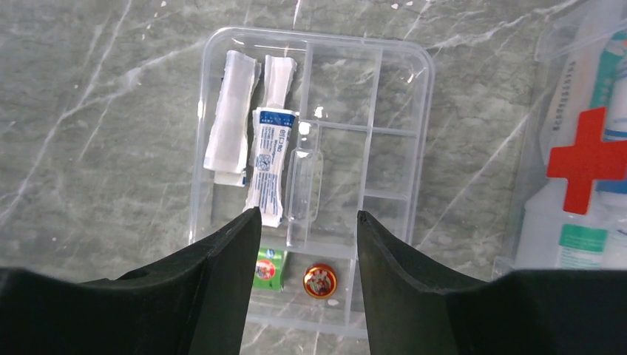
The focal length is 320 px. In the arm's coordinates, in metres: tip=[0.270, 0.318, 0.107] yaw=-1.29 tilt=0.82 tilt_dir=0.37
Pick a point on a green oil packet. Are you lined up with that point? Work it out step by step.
Green oil packet: pixel (270, 257)
Spot straight below the gripper: (325, 193)
Offset right in the picture ≈ -0.037 m
Offset up in the picture ≈ -0.044 m
Picture right, in the arm's axes = (cos(yaw), sin(yaw)) = (cos(-1.29), sin(-1.29)) = (0.277, -0.961)
Picture up, in the arm's axes = (-sin(yaw), cos(yaw)) = (0.961, 0.277)
Move = offset right · picture right + offset up · picture up = -0.037 · (0.277, -0.961) + (-0.044) · (0.961, 0.277) = (-0.053, 0.023) m
Target = tip + move = (0.270, 0.318) + (-0.053, 0.023) = (0.217, 0.341) m
Length of the move = √((-0.053)² + 0.023²) = 0.058 m
Lined up (within 0.02 m)? 0.058 ≥ 0.02, so no
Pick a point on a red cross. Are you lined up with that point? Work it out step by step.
Red cross: pixel (591, 160)
Spot straight below the gripper: (325, 193)
Offset right in the picture ≈ 0.148 m
Offset up in the picture ≈ 0.025 m
Picture right, in the arm's axes = (cos(yaw), sin(yaw)) = (cos(-1.29), sin(-1.29)) = (0.277, -0.961)
Picture up, in the arm's axes = (-sin(yaw), cos(yaw)) = (0.961, 0.277)
Move = offset right · picture right + offset up · picture up = 0.148 · (0.277, -0.961) + 0.025 · (0.961, 0.277) = (0.065, -0.135) m
Target = tip + move = (0.270, 0.318) + (0.065, -0.135) = (0.335, 0.183) m
Length of the move = √(0.065² + (-0.135)²) = 0.150 m
Lined up (within 0.02 m)? 0.150 ≥ 0.02, so no
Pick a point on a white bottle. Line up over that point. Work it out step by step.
White bottle: pixel (563, 236)
Spot straight below the gripper: (325, 193)
Offset right in the picture ≈ 0.150 m
Offset up in the picture ≈ -0.020 m
Picture right, in the arm's axes = (cos(yaw), sin(yaw)) = (cos(-1.29), sin(-1.29)) = (0.277, -0.961)
Picture up, in the arm's axes = (-sin(yaw), cos(yaw)) = (0.961, 0.277)
Move = offset right · picture right + offset up · picture up = 0.150 · (0.277, -0.961) + (-0.020) · (0.961, 0.277) = (0.022, -0.150) m
Target = tip + move = (0.270, 0.318) + (0.022, -0.150) = (0.292, 0.168) m
Length of the move = √(0.022² + (-0.150)²) = 0.152 m
Already lined up (within 0.02 m)? 0.152 ≥ 0.02, so no
